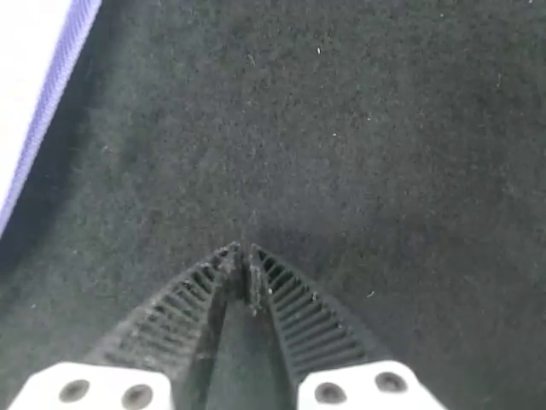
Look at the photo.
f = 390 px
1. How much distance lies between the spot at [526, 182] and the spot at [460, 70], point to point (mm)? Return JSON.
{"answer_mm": 54}
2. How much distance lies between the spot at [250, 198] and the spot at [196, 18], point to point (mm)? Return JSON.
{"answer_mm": 78}
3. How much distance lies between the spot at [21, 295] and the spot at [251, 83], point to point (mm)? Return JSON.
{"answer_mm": 122}
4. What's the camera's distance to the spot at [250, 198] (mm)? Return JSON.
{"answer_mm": 155}
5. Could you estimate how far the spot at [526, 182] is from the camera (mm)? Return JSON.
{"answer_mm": 160}
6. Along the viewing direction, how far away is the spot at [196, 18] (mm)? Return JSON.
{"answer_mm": 160}
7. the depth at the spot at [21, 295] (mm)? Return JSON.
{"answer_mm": 149}
